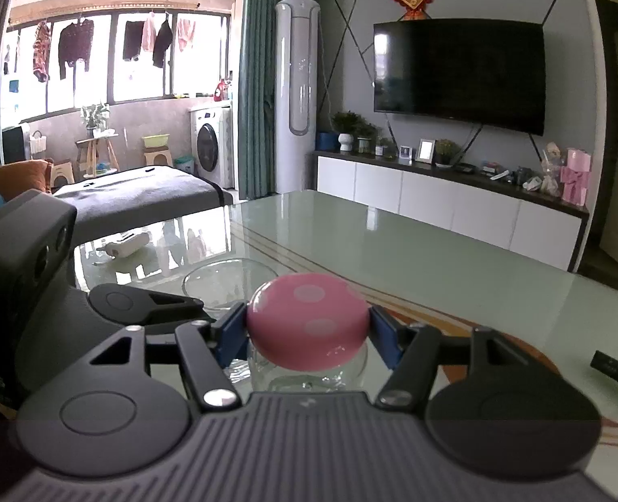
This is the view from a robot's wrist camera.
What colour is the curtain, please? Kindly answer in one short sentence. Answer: The curtain is teal.
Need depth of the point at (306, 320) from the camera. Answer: 11.4 centimetres
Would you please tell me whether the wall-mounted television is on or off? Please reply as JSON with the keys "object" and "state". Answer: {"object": "television", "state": "off"}
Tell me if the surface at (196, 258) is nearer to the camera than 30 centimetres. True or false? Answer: False
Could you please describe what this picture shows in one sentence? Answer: A dark gripper holds a rounded pink object with pale spots above a glossy table, with a living room and a laundry area in the background.
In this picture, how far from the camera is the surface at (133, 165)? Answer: 274.1 centimetres
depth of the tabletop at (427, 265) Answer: 48.8 centimetres
